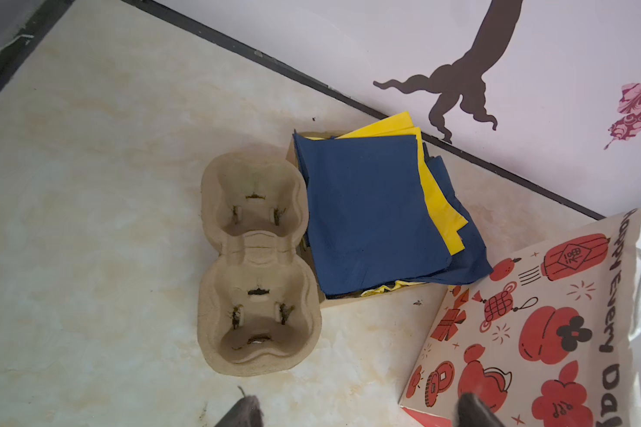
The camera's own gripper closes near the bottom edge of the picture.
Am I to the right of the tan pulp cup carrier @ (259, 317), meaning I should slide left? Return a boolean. true
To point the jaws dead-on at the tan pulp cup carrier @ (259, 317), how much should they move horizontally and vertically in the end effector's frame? The gripper should go 0.096 meters to the left and 0.108 meters down.
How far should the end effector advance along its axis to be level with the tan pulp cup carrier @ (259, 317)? That'd be 0.180 meters.
